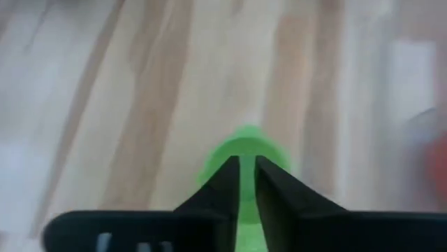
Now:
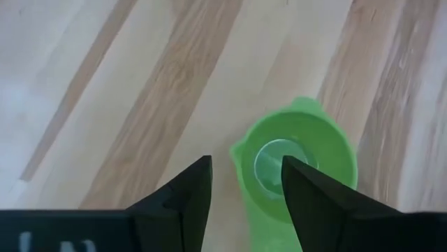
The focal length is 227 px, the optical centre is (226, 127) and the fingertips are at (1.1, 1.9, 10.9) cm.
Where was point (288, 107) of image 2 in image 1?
[236, 135]
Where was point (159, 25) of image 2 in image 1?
[123, 82]
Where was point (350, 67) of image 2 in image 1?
[281, 89]
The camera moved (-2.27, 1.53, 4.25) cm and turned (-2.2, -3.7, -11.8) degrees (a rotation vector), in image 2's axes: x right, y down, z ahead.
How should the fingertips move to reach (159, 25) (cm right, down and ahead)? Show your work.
Match in image 1: (123, 82)
Lens distortion: small
With the camera's turn undone = (123, 82) rotated by (2.2, 3.7, 11.8) degrees = (151, 56)
Shift in y = 56 − 25 = 31 px
Pixels from centre = 56 − 127 = -71 px
Depth = (focal length × move down − pixels from centre × move ahead) / shift = (227 × 1.53 − (-71) × 4.25) / 31 = (347.31 − (-301.75)) / 31 = 649.06 / 31 = 20.9 cm
Right of the camera = (x − centre x) × depth / focal length = (159 − 226) × 20.9 / 227 = -6.2 cm
Down from the camera = (y − centre y) × depth / focal length = (25 − 127) × 20.9 / 227 = -9.4 cm
From the fingertips = (right, down, depth) − fingertips = (-6.2, -9.4, 20.9) − (1.1, 1.9, 10.9) = (-7.3, -11.3, 10.0) cm
Would closing now pinch that exact spot? no
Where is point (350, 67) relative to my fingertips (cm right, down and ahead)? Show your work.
Match in image 1: (281, 89)
Lens distortion: small
With the camera's turn undone = (281, 89) rotated by (2.2, 3.7, 11.8) degrees = (305, 93)
Shift in x = 305 − 350 = -45 px
Pixels from centre = 305 − 226 = 79 px
Depth = (focal length × move right − pixels from centre × move ahead) / shift = (227 × (-2.27) − 79 × 4.25) / (-45) = (-515.29 − 335.75) / (-45) = -851.04 / (-45) = 18.9 cm
Right of the camera = (x − centre x) × depth / focal length = (350 − 226) × 18.9 / 227 = 10.3 cm
Down from the camera = (y − centre y) × depth / focal length = (67 − 127) × 18.9 / 227 = -5.0 cm
From the fingertips = (right, down, depth) − fingertips = (10.3, -5.0, 18.9) − (1.1, 1.9, 10.9) = (9.2, -6.9, 8.0) cm
Would closing now pinch that exact spot? no
